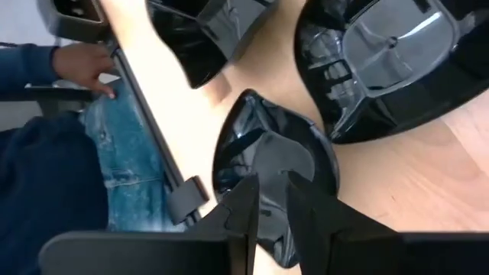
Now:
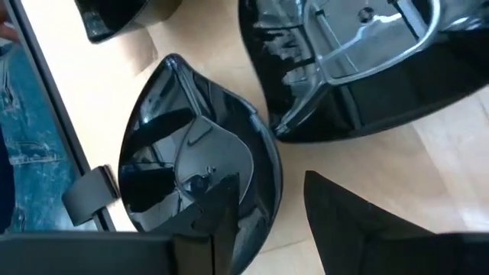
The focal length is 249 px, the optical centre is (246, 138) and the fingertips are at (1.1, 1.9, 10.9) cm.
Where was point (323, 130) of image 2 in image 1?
[367, 132]
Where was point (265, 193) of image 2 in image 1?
[324, 185]
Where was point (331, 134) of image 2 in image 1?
[374, 134]
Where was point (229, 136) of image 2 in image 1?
[293, 144]
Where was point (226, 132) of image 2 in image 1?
[290, 141]
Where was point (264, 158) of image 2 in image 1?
[323, 158]
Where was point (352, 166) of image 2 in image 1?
[397, 158]
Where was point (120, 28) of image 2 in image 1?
[212, 77]
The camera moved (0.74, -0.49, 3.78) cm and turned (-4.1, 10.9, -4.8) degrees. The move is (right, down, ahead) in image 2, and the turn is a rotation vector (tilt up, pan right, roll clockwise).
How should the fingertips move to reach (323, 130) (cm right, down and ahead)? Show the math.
In image 1: (367, 132)
Lens distortion: small
Corrected for the turn = (367, 132) rotated by (4.1, -10.9, 4.8) degrees = (314, 123)
Shift in x = 314 - 323 = -9 px, too small to triangulate
Depth by eye ≈ 9.3 cm
Right of the camera = (x - centre x) · depth / focal length = (323 - 246) · 9.3 / 249 = 2.9 cm
Down from the camera = (y - centre y) · depth / focal length = (130 - 138) · 9.3 / 249 = -0.3 cm
Offset = (right, down, depth) - fingertips = (2.9, -0.3, 9.3) - (1.1, 1.9, 10.9) = (1.8, -2.2, -1.6) cm
Between the fingers? no
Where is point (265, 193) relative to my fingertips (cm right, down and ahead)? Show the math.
In image 1: (324, 185)
Lens distortion: small
Corrected for the turn = (324, 185) rotated by (4.1, -10.9, 4.8) degrees = (271, 169)
Shift in y = 169 - 193 = -24 px
Pixels from centre = 169 - 138 = 31 px
Depth = (focal length · move down - pixels from centre · move ahead) / shift = (249 · (-0.49) - 31 · 3.78) / (-24) = (-122.01 - 117.18) / (-24) = -239.19 / (-24) = 10.0 cm
Right of the camera = (x - centre x) · depth / focal length = (265 - 246) · 10.0 / 249 = 0.8 cm
Down from the camera = (y - centre y) · depth / focal length = (193 - 138) · 10.0 / 249 = 2.2 cm
Offset = (right, down, depth) - fingertips = (0.8, 2.2, 10.0) - (1.1, 1.9, 10.9) = (-0.3, 0.3, -0.9) cm
Between the fingers? yes
